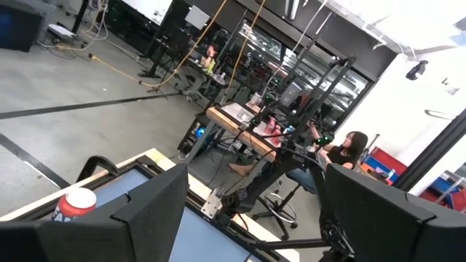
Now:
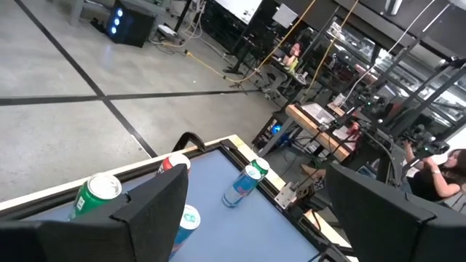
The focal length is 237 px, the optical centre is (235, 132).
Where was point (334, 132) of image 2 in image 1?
[254, 130]
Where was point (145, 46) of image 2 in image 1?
[34, 50]
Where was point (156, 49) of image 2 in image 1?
[49, 54]
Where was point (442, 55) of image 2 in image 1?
[332, 54]
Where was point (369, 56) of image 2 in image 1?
[278, 54]
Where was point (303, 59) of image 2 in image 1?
[220, 59]
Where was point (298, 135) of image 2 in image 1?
[222, 136]
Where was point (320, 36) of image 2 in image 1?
[233, 36]
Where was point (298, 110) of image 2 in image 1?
[219, 112]
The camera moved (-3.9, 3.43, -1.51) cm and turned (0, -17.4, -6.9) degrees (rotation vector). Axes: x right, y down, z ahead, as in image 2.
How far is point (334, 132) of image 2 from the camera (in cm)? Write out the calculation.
Match in image 1: (254, 130)
Lens distortion: small
Without the rotation = (254, 130) rotated by (0, 17.4, 6.9) degrees = (331, 137)
Parallax in y = 137 − 132 = 5 px, too small to triangulate
Estimated depth ≈ 198.7 cm
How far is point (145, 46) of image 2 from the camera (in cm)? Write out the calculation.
Match in image 1: (34, 50)
Lens distortion: small
Without the rotation = (34, 50) rotated by (0, 17.4, 6.9) degrees = (143, 48)
Parallax in x = 143 − 145 = -2 px, too small to triangulate
Estimated depth ≈ 325.3 cm
